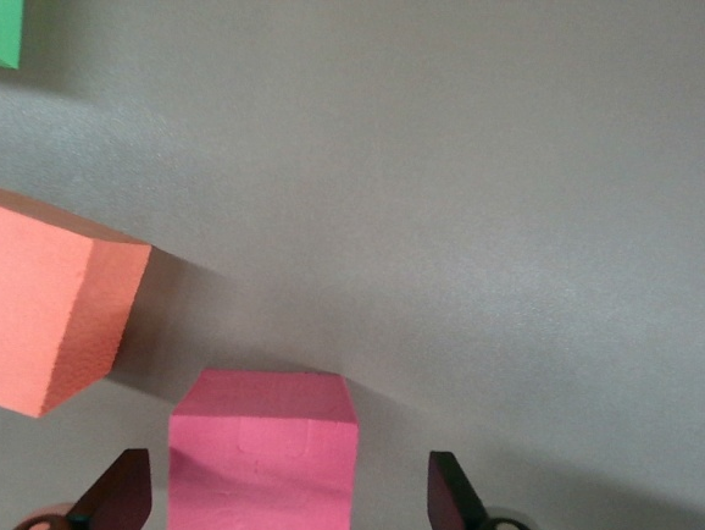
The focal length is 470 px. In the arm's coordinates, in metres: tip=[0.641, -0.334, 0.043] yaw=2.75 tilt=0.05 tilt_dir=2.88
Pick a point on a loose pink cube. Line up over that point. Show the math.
Loose pink cube: pixel (267, 421)
Where the gripper would land: (288, 477)
Offset right in the image ~ -0.006 m
Offset up in the image ~ 0.023 m
Image right, in the arm's axes = (cos(yaw), sin(yaw)) = (cos(2.75), sin(2.75)) = (-0.924, 0.382)
Image up, in the arm's axes = (-sin(yaw), cos(yaw)) = (-0.382, -0.924)
Move = offset right * image right + offset up * image up = -0.006 * (-0.924, 0.382) + 0.023 * (-0.382, -0.924) = (-0.003, -0.024) m
New position = tip + move = (0.641, -0.334) + (-0.003, -0.024) = (0.638, -0.358) m
Distance to move = sqrt((-0.003)**2 + (-0.024)**2) = 0.024 m
Lined up before the move (within 0.02 m)? 0.024 >= 0.02, so no
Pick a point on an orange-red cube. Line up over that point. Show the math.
Orange-red cube: pixel (10, 307)
Where the gripper would land: (288, 477)
Offset right in the image ~ -0.084 m
Offset up in the image ~ 0.063 m
Image right, in the arm's axes = (cos(yaw), sin(yaw)) = (cos(2.75), sin(2.75)) = (-0.924, 0.382)
Image up, in the arm's axes = (-sin(yaw), cos(yaw)) = (-0.382, -0.924)
Move = offset right * image right + offset up * image up = -0.084 * (-0.924, 0.382) + 0.063 * (-0.382, -0.924) = (0.054, -0.090) m
New position = tip + move = (0.641, -0.334) + (0.054, -0.090) = (0.695, -0.424) m
Distance to move = sqrt(0.054**2 + (-0.090)**2) = 0.105 m
Lined up before the move (within 0.02 m)? 0.105 >= 0.02, so no
